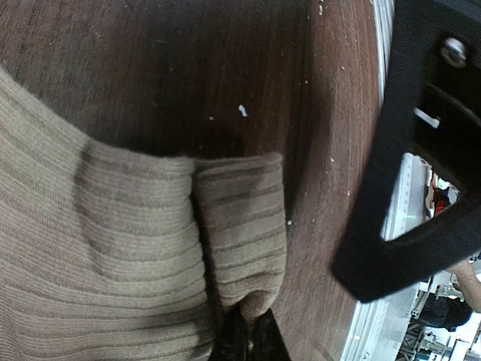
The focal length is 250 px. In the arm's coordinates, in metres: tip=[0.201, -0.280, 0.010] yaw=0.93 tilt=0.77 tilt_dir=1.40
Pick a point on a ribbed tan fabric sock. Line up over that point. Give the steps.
Ribbed tan fabric sock: at (102, 268)
Going straight down, the gripper lands at: (235, 309)
Gap right in the picture ≈ -0.050 m
Gap up in the picture ≈ 0.034 m
Picture right, in the arm's axes = (cos(yaw), sin(yaw)) = (cos(0.93), sin(0.93)) = (0.598, 0.802)
Picture up, in the arm's axes = (-sin(yaw), cos(yaw)) = (-0.802, 0.598)
Move = gap right * picture right + gap up * picture up = -0.050 * (0.598, 0.802) + 0.034 * (-0.802, 0.598) = (-0.057, -0.020) m
Goal = tip + move = (0.201, -0.280) + (-0.057, -0.020) = (0.144, -0.300) m
Length of the move = sqrt((-0.057)^2 + (-0.020)^2) = 0.060 m
Lined up before moving (within 0.02 m)? 0.060 >= 0.02, so no
